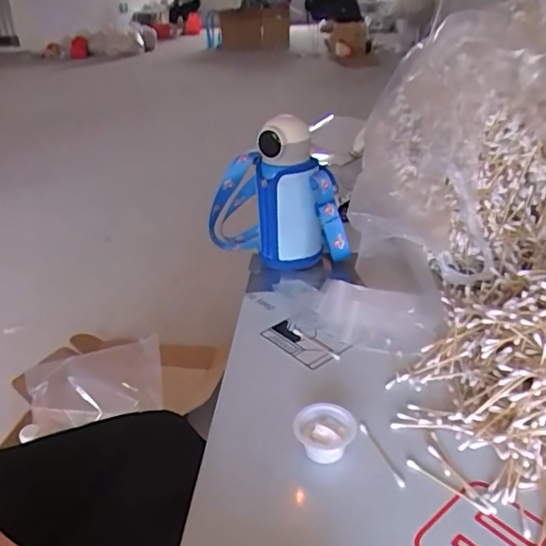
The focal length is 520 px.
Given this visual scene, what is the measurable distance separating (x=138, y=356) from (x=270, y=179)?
23.28 inches

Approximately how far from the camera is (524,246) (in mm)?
634

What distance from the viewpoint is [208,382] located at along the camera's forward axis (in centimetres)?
126.9

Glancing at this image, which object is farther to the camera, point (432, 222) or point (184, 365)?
point (184, 365)

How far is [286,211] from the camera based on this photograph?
727mm

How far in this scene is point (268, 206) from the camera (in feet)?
2.406

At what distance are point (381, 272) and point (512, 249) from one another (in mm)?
157

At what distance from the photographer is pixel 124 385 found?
105.4 cm

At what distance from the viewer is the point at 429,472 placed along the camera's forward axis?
1.454 feet

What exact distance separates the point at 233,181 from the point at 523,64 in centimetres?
40.9

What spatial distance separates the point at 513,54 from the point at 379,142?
23.0 centimetres

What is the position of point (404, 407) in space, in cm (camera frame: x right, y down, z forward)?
(12.7, 13.0, 50.5)

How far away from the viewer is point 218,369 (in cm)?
126.8

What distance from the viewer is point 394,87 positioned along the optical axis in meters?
0.801

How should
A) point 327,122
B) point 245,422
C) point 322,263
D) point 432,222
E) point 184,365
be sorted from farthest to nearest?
point 327,122, point 184,365, point 322,263, point 432,222, point 245,422

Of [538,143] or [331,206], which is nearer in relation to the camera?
[538,143]

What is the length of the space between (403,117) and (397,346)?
371 millimetres

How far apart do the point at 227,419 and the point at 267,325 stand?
159mm

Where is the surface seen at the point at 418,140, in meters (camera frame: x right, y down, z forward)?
(0.198, -0.181, 0.712)

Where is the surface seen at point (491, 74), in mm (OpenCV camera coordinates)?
(281, -255, 671)

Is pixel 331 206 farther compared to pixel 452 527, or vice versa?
pixel 331 206

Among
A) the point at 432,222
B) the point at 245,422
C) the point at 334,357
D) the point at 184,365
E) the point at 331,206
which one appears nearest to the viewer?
the point at 245,422

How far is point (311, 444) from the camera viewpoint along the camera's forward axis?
44.8 cm
